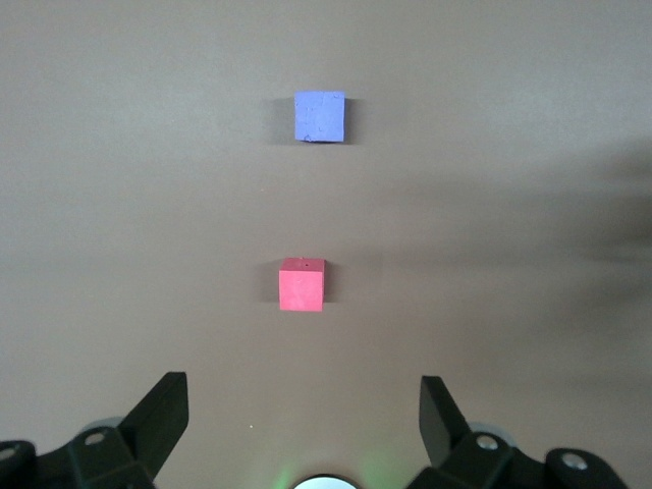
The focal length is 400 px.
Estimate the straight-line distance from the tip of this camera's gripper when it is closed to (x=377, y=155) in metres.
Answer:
0.443

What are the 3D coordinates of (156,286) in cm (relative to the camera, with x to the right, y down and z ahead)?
(-27.0, 5.9, 61.4)

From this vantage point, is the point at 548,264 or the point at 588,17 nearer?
the point at 588,17

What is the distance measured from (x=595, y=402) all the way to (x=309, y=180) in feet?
1.944

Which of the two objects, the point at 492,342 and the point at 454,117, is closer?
the point at 454,117

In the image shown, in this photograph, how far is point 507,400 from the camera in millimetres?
650

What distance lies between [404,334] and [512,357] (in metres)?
0.179

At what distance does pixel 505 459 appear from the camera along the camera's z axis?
0.099 m

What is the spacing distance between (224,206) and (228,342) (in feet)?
0.726

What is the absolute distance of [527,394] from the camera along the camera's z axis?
0.647m

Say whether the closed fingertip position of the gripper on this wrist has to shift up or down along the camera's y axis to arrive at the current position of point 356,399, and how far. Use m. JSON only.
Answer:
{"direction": "down", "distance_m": 0.189}

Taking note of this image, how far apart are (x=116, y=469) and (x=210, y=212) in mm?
516

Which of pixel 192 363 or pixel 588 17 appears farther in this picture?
pixel 192 363

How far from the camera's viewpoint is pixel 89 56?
0.530 metres

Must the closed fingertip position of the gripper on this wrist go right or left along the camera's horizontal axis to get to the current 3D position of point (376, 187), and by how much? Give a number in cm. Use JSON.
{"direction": "right", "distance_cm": 7.8}

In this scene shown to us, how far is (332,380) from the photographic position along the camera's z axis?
64.8 centimetres

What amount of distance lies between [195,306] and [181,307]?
0.022 metres

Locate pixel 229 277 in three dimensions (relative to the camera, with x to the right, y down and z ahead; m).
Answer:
(-0.153, 0.044, 0.607)

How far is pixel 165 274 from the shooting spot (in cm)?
60.8

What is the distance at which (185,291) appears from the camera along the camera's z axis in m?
0.615

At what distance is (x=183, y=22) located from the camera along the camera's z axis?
517 mm

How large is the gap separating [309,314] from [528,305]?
1.113 ft

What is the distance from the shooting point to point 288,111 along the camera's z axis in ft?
1.781

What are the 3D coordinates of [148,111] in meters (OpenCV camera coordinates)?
(-0.253, -0.192, 0.547)

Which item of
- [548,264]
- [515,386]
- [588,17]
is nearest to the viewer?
[588,17]

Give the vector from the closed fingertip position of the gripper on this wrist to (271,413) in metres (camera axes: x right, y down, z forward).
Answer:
(-0.088, 0.216, 0.503)

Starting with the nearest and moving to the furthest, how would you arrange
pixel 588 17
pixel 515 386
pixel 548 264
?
pixel 588 17 < pixel 548 264 < pixel 515 386
